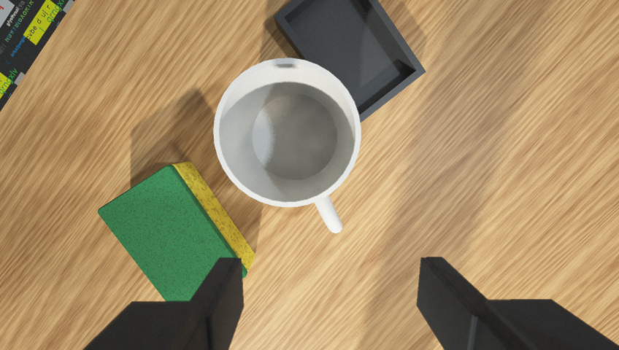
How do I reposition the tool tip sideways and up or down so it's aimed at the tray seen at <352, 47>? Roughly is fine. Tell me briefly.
Go 3 centimeters to the right and 13 centimeters up.

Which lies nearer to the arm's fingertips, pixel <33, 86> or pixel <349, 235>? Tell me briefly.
It's pixel <349, 235> that's closer.

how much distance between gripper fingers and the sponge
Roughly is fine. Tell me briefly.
Around 15 centimeters to the sponge.

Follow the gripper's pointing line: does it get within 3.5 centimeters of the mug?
no

